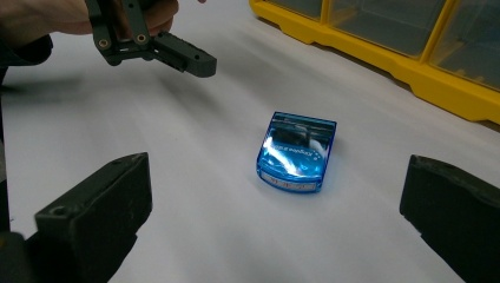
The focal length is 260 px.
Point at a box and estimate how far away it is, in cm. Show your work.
Pixel: (295, 152)
Opposite edges: (261, 144), (327, 160)
Size in pixels = sqrt((327 - 261)^2 + (160 - 144)^2) = 68 px
Real size: about 4.7 cm
Depth = focal length * real size / size in pixels = 260 * 4.7 / 68 = 18.0 cm
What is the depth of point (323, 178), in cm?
18.6
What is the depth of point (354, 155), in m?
0.198
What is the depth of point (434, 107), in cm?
22.5
